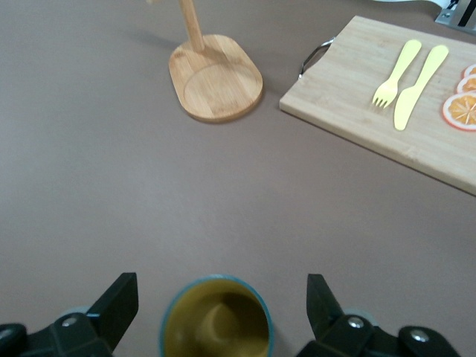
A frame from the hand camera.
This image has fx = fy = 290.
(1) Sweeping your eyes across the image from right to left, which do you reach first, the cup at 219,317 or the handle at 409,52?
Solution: the handle
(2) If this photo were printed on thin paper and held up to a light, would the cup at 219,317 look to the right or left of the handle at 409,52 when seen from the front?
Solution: left
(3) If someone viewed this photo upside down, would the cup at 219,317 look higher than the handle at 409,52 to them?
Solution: yes
